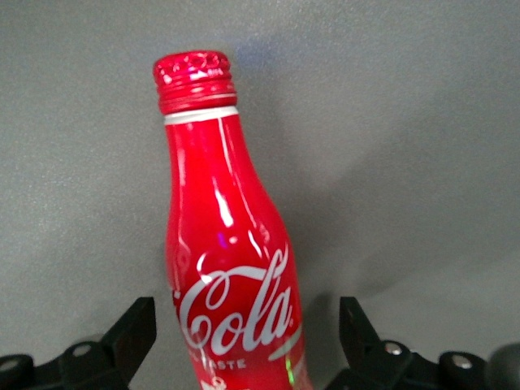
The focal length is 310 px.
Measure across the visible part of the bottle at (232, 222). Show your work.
True size: about 4.0 cm
Edges: (167, 232), (279, 216)
Apparent size = sqrt((279 - 167)^2 + (232 - 216)^2) = 113 px
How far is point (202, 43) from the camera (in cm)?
13.1
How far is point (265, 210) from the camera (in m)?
0.108
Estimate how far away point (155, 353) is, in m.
0.164
